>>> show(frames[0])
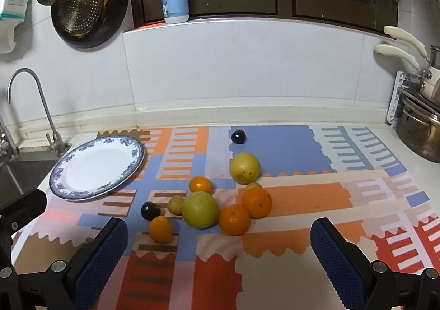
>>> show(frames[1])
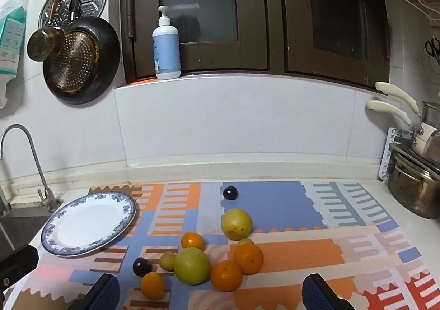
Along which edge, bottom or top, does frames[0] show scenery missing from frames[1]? bottom
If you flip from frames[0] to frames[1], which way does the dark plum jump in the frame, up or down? down
